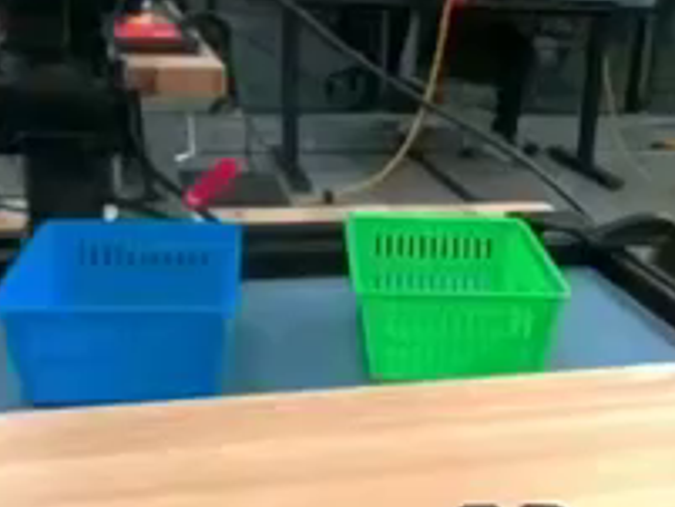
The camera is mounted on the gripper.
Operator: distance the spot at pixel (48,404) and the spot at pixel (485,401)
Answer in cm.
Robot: 25.4
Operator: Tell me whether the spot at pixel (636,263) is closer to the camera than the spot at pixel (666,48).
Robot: yep
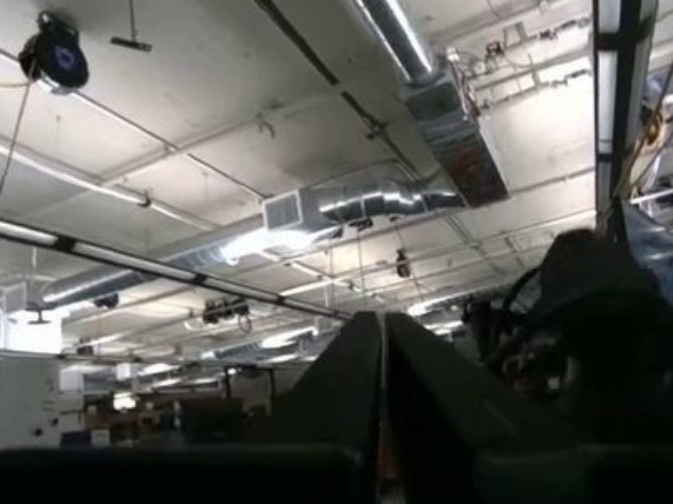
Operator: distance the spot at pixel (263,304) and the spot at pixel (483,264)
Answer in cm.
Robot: 203.1
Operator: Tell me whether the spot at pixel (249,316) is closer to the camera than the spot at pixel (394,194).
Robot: nope
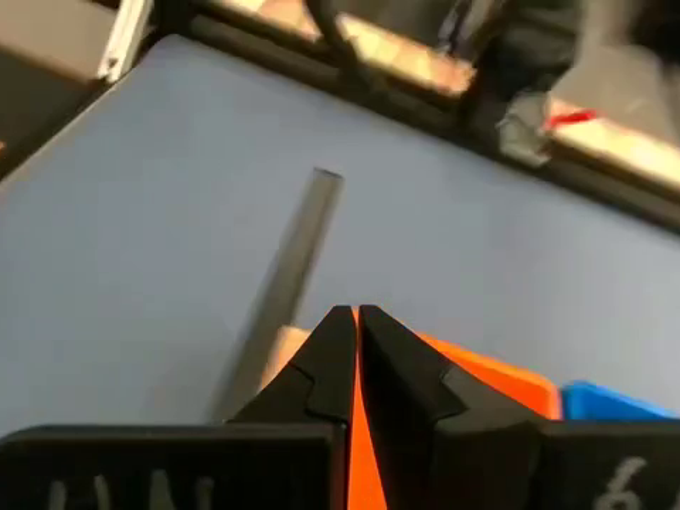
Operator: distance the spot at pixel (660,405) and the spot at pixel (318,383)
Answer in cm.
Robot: 41.0
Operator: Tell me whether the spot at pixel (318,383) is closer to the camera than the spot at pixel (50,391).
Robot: yep
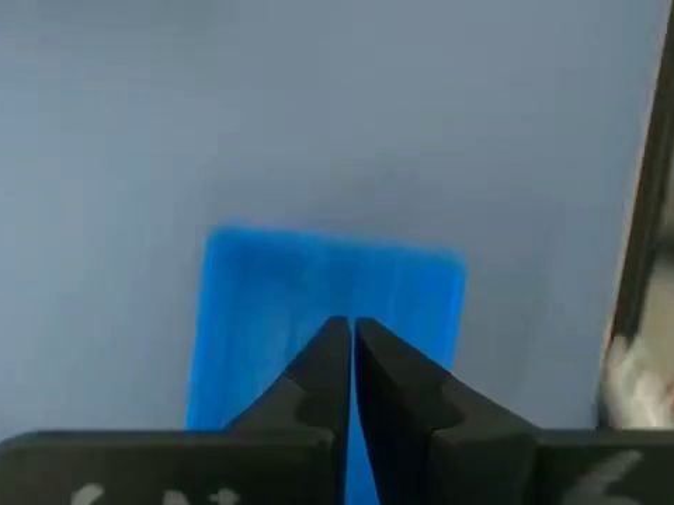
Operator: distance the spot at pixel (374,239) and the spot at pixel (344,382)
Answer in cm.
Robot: 18.4
